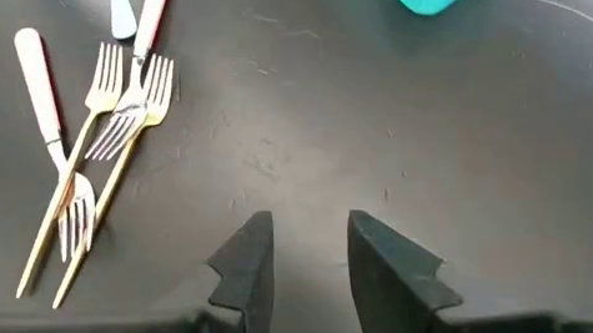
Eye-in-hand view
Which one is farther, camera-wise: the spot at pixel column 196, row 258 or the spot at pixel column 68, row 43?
the spot at pixel column 68, row 43
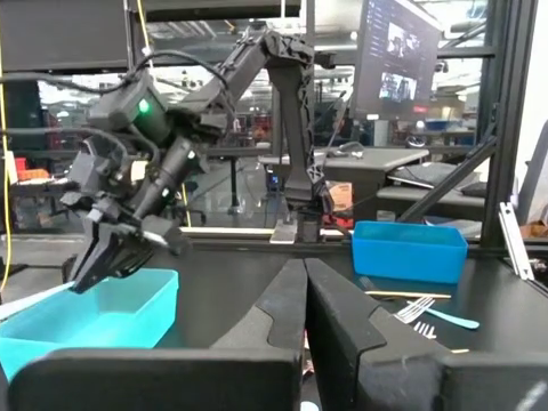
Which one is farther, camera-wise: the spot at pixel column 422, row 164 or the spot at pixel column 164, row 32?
the spot at pixel column 164, row 32
